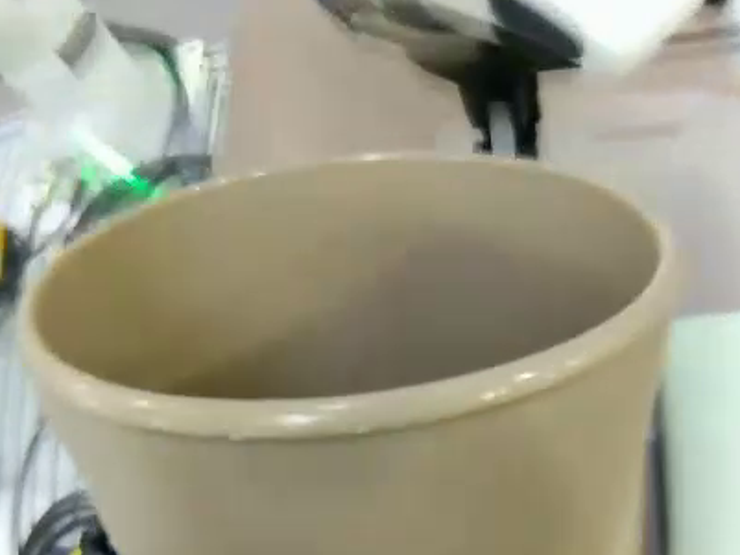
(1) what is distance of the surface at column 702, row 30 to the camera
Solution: Depth: 442 mm.
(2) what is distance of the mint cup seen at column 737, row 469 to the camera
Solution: Depth: 247 mm.
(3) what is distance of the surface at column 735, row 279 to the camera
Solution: Depth: 362 mm.
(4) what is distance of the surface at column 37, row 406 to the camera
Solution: Depth: 638 mm.
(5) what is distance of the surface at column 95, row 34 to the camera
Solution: Depth: 585 mm.
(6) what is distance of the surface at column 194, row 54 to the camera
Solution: Depth: 766 mm.
